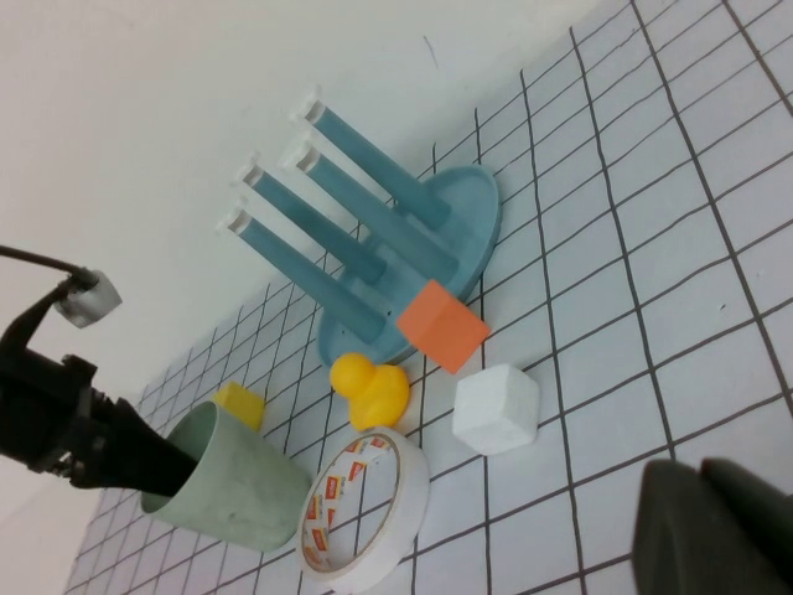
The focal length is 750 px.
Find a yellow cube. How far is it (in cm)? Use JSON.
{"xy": [243, 403], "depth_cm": 55.6}
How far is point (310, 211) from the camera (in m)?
0.516
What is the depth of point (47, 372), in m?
0.380
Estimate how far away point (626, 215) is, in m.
0.382
